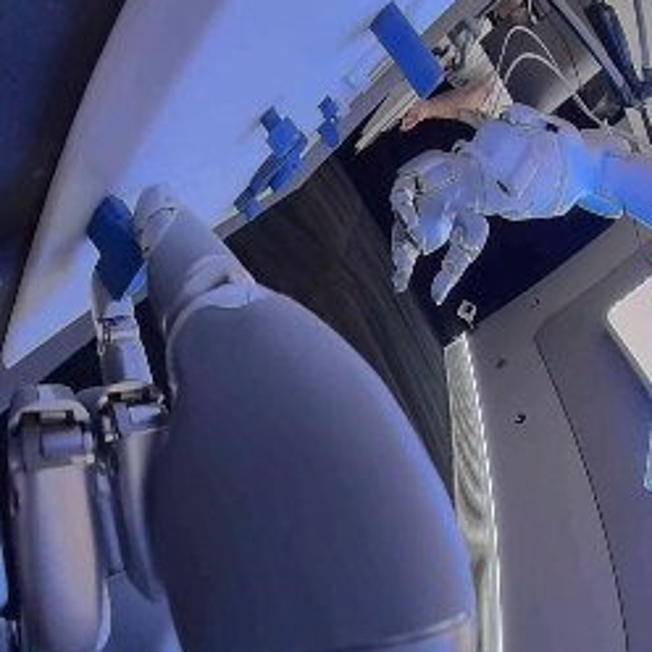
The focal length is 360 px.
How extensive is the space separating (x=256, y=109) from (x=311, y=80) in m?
0.044

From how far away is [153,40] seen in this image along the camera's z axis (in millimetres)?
60

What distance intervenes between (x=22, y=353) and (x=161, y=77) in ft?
0.496

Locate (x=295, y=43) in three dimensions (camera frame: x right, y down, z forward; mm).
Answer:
(-5, -74, 105)

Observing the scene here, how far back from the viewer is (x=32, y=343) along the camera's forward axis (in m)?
0.136

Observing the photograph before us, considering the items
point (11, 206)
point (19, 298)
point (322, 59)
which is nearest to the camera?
point (11, 206)

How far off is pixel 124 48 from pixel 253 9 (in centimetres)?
3.0

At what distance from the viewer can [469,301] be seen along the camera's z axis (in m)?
3.058

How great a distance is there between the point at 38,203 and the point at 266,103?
0.094m

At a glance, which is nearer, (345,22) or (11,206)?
(11,206)

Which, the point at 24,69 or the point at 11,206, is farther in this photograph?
the point at 11,206

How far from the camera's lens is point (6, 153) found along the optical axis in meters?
0.055

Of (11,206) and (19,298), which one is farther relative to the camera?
(19,298)

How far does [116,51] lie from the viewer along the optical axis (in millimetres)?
60

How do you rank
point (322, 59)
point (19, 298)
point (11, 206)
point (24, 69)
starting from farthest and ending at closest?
point (322, 59)
point (19, 298)
point (11, 206)
point (24, 69)

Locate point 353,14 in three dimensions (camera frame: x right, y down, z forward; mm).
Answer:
(17, -94, 122)

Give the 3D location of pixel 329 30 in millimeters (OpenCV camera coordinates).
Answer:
(7, -87, 119)

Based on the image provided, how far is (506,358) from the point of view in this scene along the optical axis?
257.8cm

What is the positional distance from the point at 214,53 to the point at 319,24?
5.2 centimetres

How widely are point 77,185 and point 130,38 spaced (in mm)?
41

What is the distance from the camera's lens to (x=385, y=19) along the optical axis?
0.144 metres

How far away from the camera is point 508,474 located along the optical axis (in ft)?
6.284

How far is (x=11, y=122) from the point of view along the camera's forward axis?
5.1cm
